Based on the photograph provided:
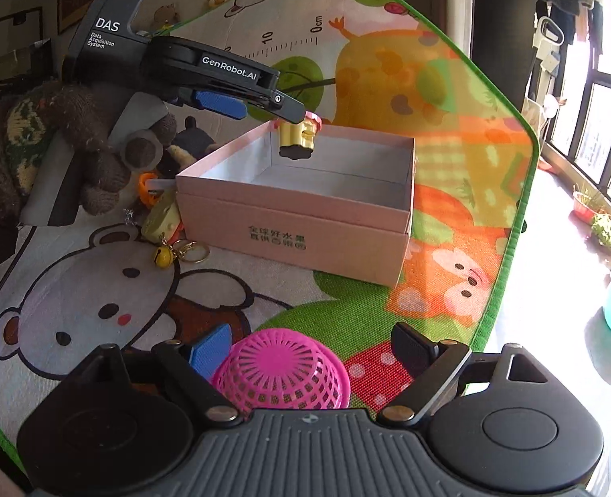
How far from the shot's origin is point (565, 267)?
1101mm

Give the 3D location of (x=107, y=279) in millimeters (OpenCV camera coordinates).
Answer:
(-181, 27, 229)

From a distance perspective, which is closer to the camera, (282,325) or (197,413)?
(197,413)

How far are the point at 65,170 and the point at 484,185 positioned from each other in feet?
1.43

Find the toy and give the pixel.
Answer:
(298, 138)

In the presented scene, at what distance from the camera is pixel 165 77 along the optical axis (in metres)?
0.14

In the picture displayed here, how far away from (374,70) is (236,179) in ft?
0.96

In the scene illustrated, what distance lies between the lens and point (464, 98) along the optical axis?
0.38 metres

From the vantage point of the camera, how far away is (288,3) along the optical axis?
46.8 centimetres

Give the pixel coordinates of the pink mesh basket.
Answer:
(281, 375)

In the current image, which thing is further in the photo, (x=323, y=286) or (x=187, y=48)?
(x=323, y=286)

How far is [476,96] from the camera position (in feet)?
1.21

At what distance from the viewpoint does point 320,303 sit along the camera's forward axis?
0.21m

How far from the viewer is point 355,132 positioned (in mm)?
345

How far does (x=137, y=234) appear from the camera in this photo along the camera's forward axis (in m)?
0.28

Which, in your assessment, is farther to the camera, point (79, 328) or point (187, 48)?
point (79, 328)

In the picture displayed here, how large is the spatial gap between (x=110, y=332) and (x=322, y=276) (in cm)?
17.4

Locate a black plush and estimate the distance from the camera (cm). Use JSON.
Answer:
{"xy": [193, 138], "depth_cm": 35.2}

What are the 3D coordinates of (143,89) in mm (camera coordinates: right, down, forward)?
(-98, -96, 142)

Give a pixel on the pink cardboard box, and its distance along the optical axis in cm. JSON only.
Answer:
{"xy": [293, 208], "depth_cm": 21.3}

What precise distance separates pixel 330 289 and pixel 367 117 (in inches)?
12.34
